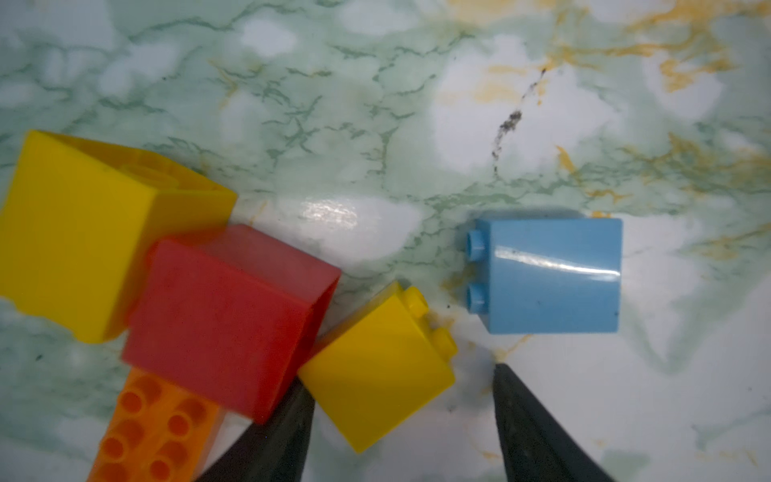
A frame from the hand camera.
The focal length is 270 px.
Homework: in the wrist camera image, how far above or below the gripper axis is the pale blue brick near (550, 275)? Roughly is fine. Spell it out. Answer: four centimetres up
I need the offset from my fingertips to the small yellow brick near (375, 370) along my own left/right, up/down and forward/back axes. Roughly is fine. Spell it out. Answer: one centimetre left, two centimetres up and one centimetre back
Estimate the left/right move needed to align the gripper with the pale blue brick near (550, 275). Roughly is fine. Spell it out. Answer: four centimetres right
